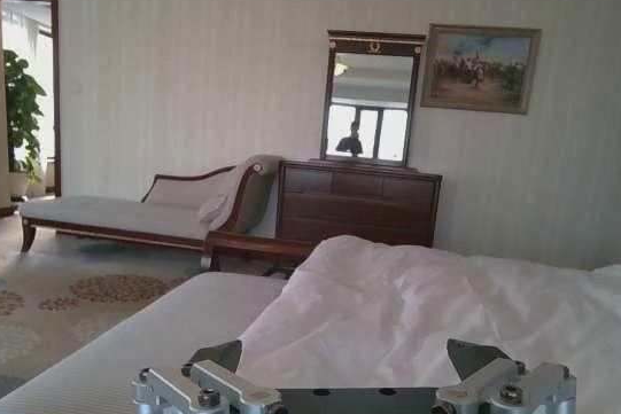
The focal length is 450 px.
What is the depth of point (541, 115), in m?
3.358
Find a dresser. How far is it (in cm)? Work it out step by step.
Pixel: (327, 198)
Edge pixels: (277, 199), (437, 208)
Apparent span = sqrt((437 - 277)**2 + (208 - 199)**2) = 160 px
True span ~ 112.4 cm
Distance = focal length * true span / apparent span = 450 * 112.4 / 160 = 316.1 cm
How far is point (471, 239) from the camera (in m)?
3.585
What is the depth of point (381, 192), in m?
3.162
